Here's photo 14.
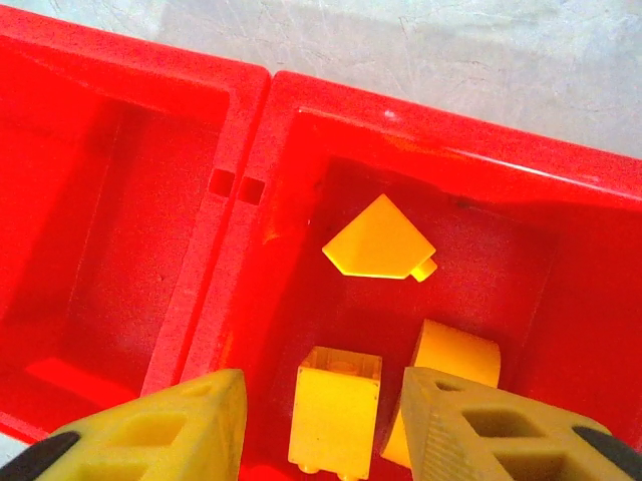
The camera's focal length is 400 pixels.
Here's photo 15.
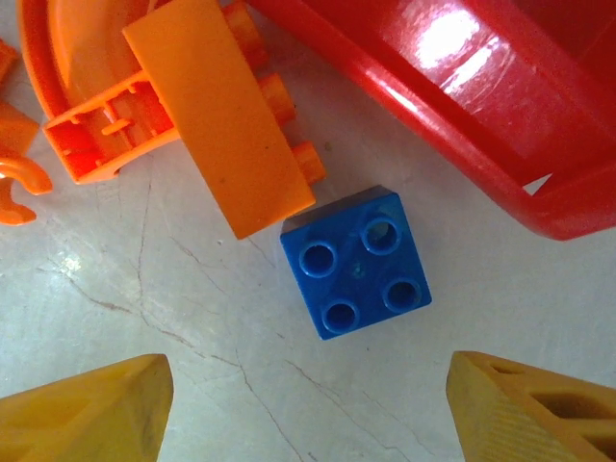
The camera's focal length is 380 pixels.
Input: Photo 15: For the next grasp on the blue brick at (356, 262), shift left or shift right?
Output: Right.
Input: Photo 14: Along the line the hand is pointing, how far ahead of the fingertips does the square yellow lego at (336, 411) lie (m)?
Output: Approximately 0.037 metres.
